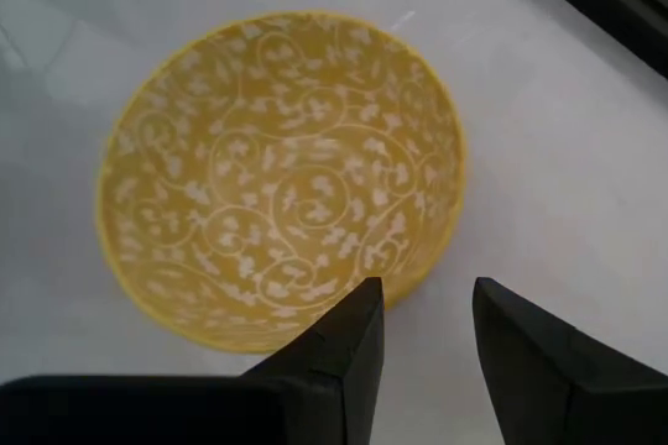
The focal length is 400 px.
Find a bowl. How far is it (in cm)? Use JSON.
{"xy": [281, 177], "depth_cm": 17.4}
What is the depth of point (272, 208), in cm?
17.1
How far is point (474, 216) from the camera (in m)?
0.178
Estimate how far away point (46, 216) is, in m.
0.187
